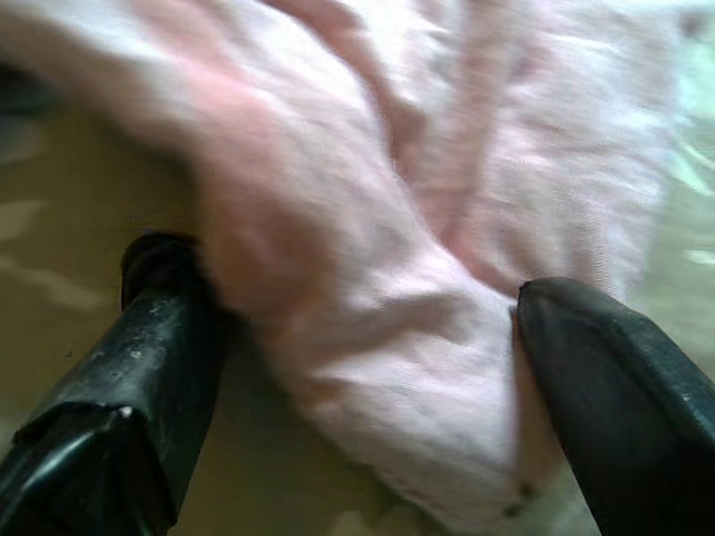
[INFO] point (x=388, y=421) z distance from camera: 7.8 centimetres
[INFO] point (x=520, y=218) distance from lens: 10.4 centimetres
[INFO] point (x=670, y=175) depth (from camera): 12.0 centimetres
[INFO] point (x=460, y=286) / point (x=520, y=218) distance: 2.6 centimetres
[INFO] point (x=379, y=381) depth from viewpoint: 7.8 centimetres
